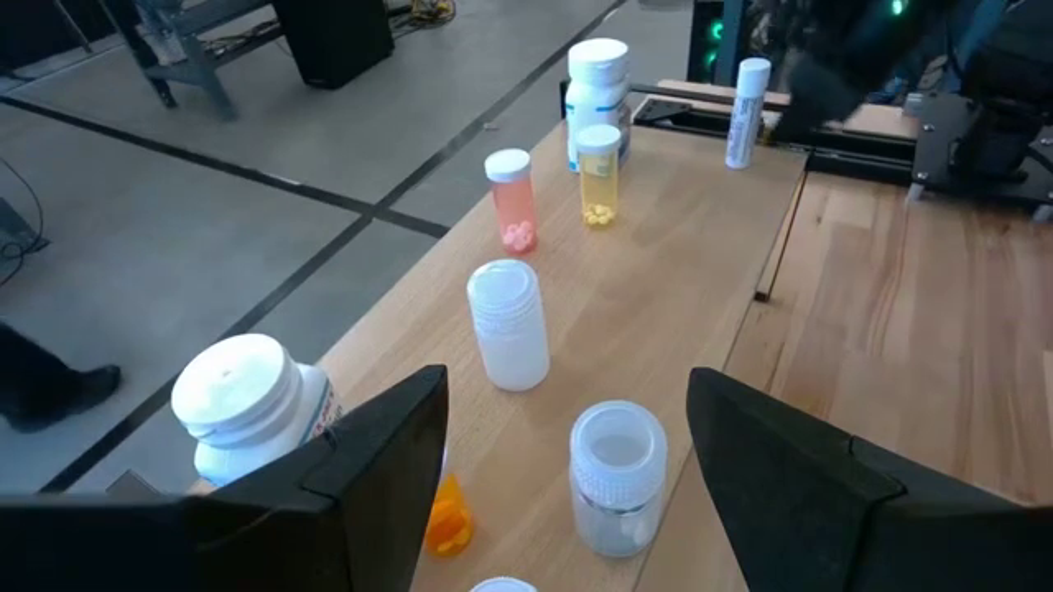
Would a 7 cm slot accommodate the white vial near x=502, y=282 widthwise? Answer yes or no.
yes
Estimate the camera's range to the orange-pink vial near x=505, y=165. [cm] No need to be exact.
31 cm
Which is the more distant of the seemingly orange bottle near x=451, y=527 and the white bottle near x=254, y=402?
the seemingly orange bottle
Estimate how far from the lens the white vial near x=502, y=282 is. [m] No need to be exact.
0.23 m
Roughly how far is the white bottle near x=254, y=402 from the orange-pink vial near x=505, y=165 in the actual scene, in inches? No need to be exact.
7 in
